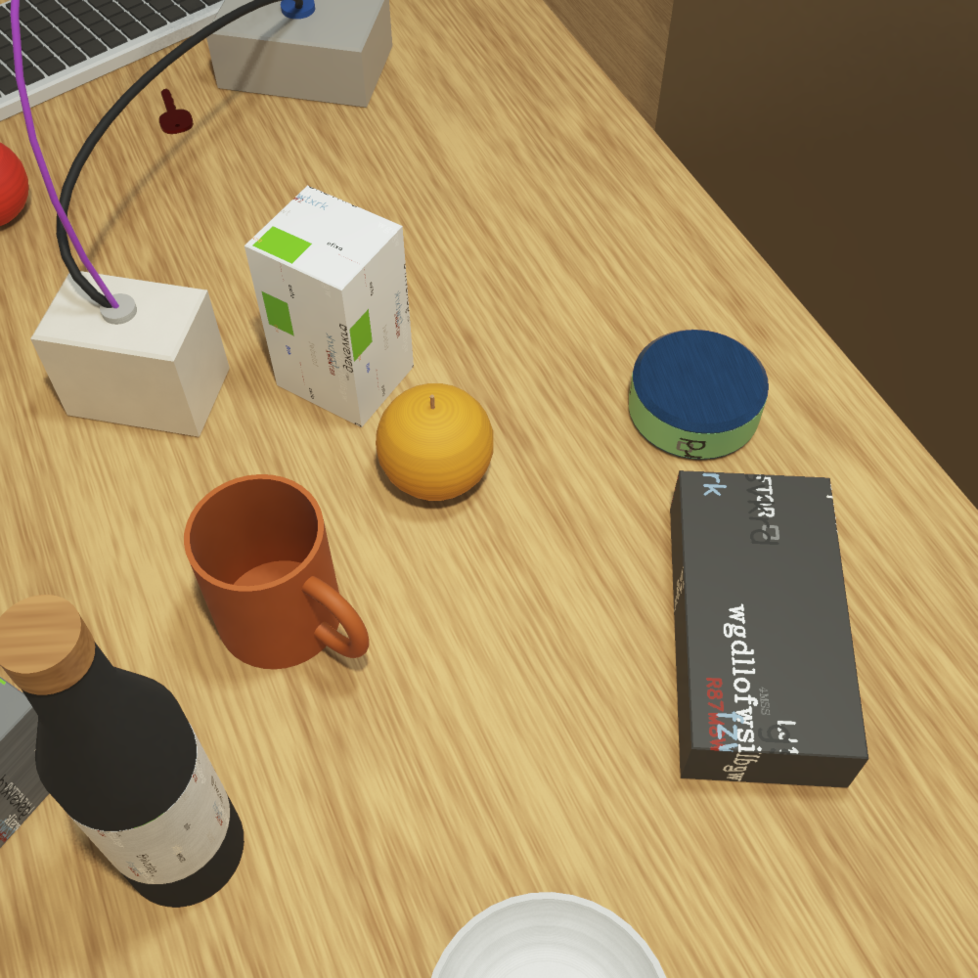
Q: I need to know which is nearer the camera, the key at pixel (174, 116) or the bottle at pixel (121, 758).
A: Between the key at pixel (174, 116) and the bottle at pixel (121, 758), the one closer to the camera is the bottle.
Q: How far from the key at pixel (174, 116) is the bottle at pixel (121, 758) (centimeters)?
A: The key at pixel (174, 116) lies at a distance from the bottle at pixel (121, 758) of about 62.7cm.
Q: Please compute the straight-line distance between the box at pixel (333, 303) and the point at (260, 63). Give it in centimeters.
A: The estimated distance from the point at (260, 63) to the box at pixel (333, 303) is 36.0cm.
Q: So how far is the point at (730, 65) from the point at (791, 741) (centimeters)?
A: Straight-line distance, the point at (730, 65) to the point at (791, 741): 103.7cm.
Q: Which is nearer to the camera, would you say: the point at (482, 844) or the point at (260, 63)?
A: Comparing how far the point at (482, 844) and the point at (260, 63) are from the camera, the nearer is the point at (482, 844).
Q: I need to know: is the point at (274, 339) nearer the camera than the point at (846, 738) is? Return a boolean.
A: false
